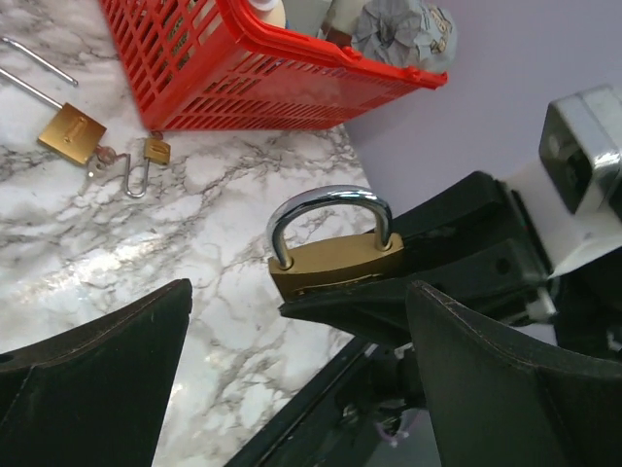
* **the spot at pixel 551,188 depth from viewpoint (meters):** 0.180
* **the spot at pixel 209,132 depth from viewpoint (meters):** 0.540
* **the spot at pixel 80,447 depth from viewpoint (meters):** 0.080
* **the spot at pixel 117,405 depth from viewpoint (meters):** 0.095
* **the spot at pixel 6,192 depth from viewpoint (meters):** 0.348
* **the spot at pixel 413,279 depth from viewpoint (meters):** 0.193
